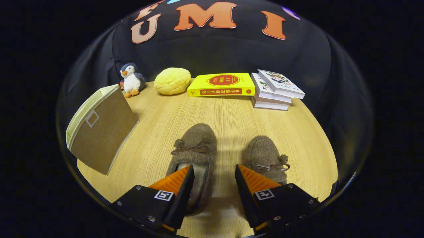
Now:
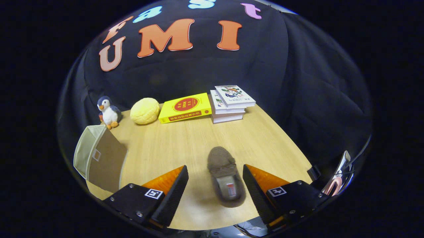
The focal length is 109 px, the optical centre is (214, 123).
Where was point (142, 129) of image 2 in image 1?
[164, 100]
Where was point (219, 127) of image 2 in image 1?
[261, 113]
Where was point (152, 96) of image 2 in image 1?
[184, 68]
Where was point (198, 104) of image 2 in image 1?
[239, 82]
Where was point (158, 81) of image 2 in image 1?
[195, 54]
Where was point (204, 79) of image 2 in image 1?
[245, 61]
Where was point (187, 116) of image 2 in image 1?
[223, 93]
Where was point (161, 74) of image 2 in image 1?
[199, 47]
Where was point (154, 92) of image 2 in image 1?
[187, 66]
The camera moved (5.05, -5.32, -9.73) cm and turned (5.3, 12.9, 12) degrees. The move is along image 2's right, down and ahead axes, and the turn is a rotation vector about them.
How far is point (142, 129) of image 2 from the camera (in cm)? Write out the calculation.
In image 1: (164, 100)
Lens distortion: too large to triangulate
Estimated depth ≈ 46.4 cm
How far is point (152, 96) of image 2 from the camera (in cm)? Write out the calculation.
In image 1: (184, 68)
Lens distortion: too large to triangulate
Estimated depth ≈ 66.4 cm
